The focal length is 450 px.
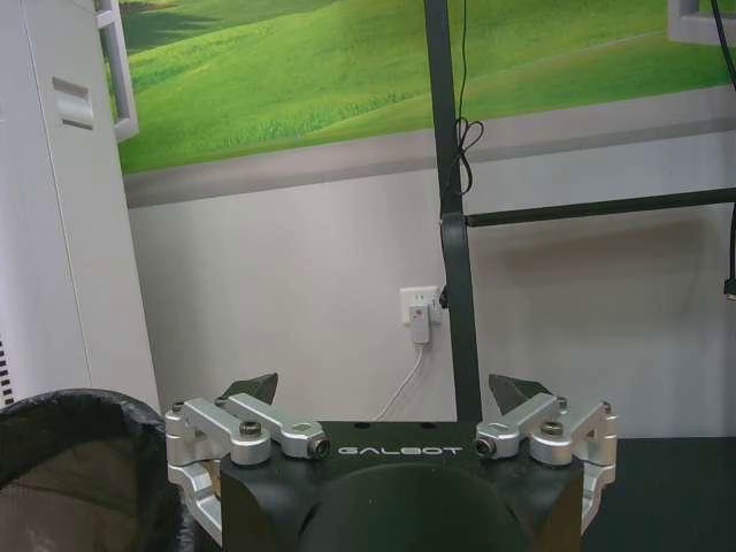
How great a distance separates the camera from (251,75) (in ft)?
3.395

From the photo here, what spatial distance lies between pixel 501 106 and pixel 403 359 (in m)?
0.598

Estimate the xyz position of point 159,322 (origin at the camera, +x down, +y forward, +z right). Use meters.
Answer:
(0.113, 1.185, -0.537)

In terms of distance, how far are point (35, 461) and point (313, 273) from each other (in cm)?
76.8

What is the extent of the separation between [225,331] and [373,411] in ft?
1.385

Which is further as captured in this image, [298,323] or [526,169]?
[298,323]

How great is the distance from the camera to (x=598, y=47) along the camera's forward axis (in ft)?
2.897

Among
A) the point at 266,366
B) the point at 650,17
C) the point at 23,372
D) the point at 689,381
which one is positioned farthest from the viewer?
the point at 266,366

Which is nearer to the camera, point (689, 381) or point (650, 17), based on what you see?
point (650, 17)

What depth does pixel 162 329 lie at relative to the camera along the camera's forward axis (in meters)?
1.186

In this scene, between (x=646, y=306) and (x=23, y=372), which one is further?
(x=646, y=306)

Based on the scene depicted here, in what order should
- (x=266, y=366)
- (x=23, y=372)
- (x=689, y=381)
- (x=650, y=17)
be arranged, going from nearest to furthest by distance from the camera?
(x=23, y=372)
(x=650, y=17)
(x=689, y=381)
(x=266, y=366)

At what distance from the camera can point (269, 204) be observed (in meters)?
1.072

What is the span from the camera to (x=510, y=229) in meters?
0.964

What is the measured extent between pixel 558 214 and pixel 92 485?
641 mm

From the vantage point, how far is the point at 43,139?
693 mm

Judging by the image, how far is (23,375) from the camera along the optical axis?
0.644 m

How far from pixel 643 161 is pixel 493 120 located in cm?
30.8

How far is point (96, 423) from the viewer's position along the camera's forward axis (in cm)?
31.9

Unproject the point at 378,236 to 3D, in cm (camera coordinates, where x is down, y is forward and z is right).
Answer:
(-9.9, 102.9, 3.8)

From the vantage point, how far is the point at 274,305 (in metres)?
1.110

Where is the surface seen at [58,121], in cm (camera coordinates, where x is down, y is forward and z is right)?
(-25.7, 72.3, -49.3)

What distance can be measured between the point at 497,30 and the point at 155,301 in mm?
1031
